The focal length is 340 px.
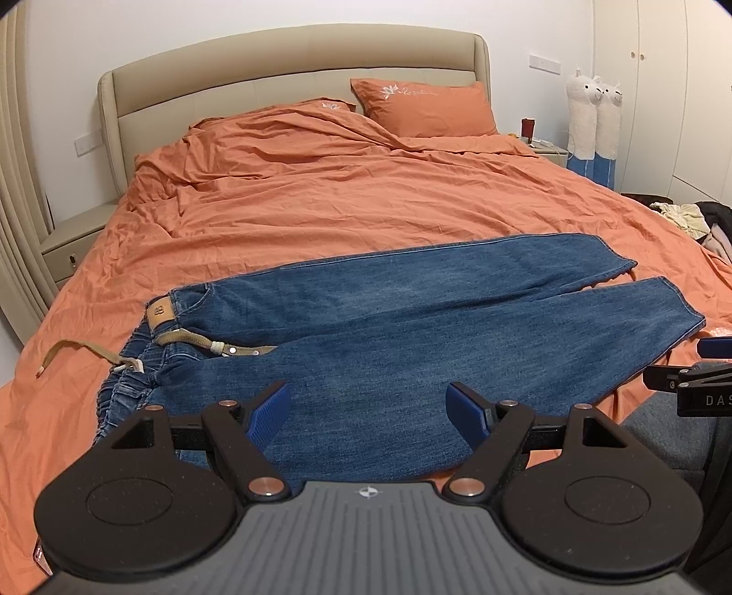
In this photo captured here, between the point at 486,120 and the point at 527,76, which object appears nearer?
the point at 486,120

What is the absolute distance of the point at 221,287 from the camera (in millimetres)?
530

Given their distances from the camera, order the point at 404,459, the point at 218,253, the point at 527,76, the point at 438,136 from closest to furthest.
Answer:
the point at 404,459
the point at 218,253
the point at 438,136
the point at 527,76

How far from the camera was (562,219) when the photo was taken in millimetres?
744

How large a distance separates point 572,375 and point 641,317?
0.219m

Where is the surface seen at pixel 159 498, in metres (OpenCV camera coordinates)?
(-0.040, 0.038, 0.049)

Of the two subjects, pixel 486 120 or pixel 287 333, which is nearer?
pixel 287 333

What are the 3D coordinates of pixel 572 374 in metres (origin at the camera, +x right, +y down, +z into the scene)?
(0.262, 0.092, 0.374)

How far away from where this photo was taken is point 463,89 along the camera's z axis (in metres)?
1.414

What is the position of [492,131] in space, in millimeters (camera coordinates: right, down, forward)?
(598, -821, 1409)

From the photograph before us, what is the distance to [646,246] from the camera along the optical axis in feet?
2.118

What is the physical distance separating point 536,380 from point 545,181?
809mm

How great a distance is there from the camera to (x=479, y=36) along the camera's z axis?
4.496 feet

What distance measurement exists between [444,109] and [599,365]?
136.1 cm

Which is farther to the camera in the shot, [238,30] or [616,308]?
[238,30]

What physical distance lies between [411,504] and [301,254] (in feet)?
2.018

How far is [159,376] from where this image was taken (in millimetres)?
356

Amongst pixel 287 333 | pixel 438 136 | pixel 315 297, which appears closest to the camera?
pixel 287 333

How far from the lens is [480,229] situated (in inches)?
28.23

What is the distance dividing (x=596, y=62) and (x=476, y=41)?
1.167 m

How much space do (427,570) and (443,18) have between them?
6.827 ft

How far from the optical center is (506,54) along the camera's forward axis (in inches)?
60.34

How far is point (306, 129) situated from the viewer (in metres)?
1.132
